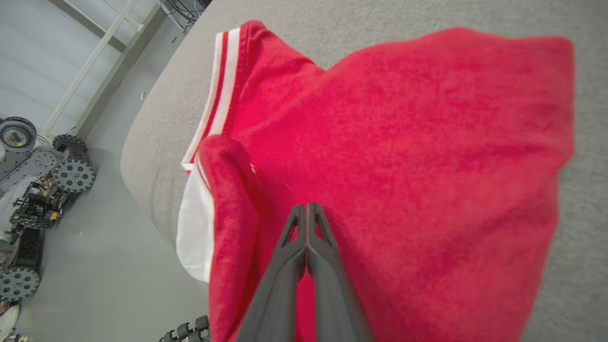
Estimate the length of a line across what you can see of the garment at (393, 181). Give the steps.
Physical span: about 14.9 cm
Edge pixels: (199, 180), (558, 183)
Apparent span = sqrt((558 - 199)^2 + (183 - 180)^2) = 359 px
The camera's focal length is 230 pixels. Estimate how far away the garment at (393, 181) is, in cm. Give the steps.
Distance = focal length * physical span / apparent span = 230 * 14.9 / 359 = 9.5 cm
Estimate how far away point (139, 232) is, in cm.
108.2
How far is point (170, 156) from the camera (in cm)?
27.8
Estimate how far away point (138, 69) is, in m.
1.779
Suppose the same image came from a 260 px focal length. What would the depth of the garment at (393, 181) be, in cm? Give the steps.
Distance = focal length * physical span / apparent span = 260 * 14.9 / 359 = 10.8 cm
